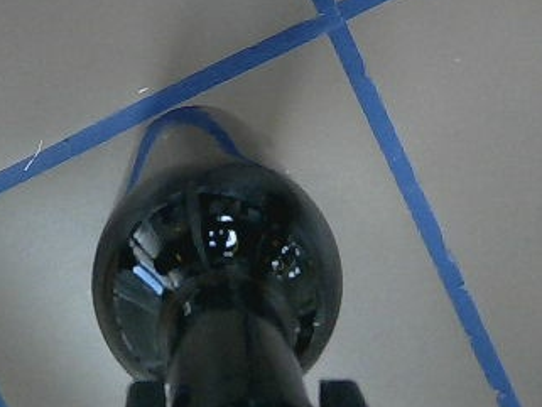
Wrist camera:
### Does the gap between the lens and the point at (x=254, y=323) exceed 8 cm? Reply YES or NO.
YES

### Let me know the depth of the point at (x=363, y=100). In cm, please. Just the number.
37.7

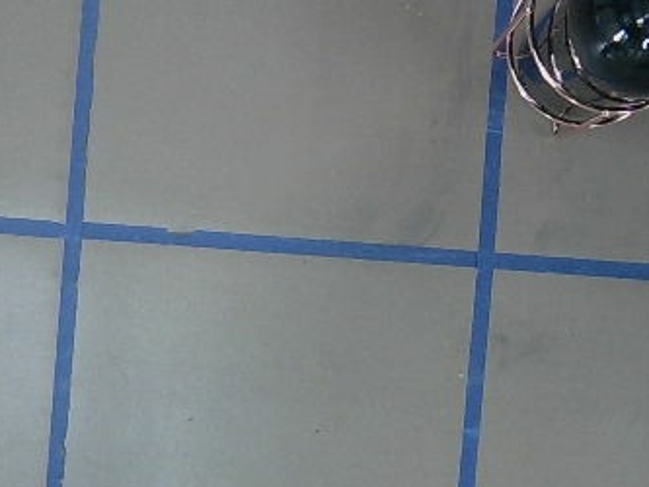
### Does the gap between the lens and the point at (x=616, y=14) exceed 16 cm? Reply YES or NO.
YES

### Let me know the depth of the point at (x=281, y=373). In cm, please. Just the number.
53.6

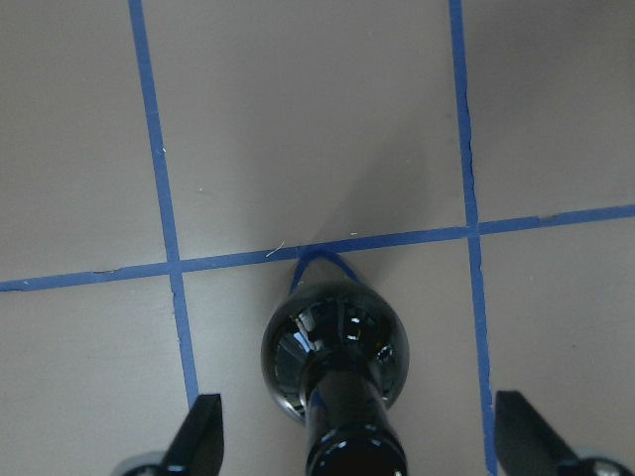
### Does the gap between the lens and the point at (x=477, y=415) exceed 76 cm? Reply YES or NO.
NO

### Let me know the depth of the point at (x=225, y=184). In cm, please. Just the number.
36.1

